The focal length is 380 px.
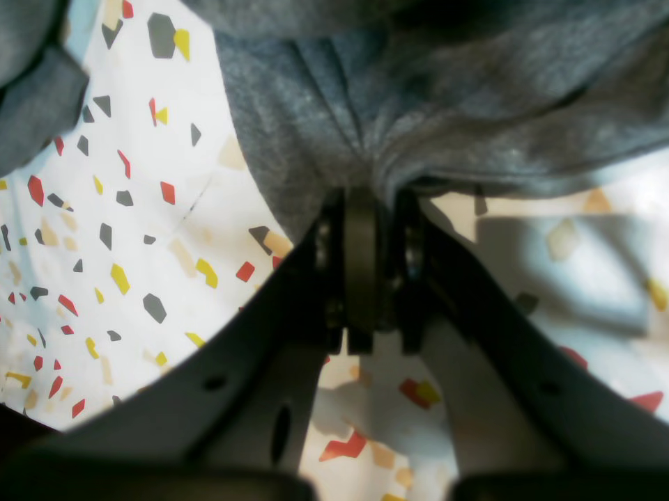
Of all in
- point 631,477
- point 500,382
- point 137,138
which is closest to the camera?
point 631,477

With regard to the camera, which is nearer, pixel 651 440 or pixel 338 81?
pixel 651 440

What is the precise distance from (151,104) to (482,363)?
0.558 ft

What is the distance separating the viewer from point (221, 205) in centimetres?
16.8

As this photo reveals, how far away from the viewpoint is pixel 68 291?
0.786 feet

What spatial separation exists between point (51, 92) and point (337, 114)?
6.34 inches

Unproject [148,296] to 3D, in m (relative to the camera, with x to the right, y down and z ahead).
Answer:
(-0.093, 0.024, 0.206)

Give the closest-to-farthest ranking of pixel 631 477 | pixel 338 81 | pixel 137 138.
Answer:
pixel 631 477, pixel 338 81, pixel 137 138

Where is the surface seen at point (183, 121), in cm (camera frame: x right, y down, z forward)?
(-6.1, -5.3, 16.6)

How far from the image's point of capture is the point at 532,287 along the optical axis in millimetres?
101

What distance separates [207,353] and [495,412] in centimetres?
4.9

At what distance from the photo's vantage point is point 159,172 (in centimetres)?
18.0

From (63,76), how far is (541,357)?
226 mm

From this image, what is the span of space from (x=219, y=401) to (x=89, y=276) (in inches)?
8.12

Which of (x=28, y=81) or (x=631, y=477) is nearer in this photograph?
(x=631, y=477)

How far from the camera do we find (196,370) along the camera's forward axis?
0.063m

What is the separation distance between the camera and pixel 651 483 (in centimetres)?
3.6

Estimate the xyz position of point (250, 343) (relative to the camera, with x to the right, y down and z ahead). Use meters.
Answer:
(-0.014, 0.016, 0.068)

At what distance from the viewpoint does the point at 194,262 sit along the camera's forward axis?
185 millimetres

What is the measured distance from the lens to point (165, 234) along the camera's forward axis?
7.44 inches

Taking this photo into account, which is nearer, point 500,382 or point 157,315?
point 500,382

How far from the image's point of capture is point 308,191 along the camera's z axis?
0.123m
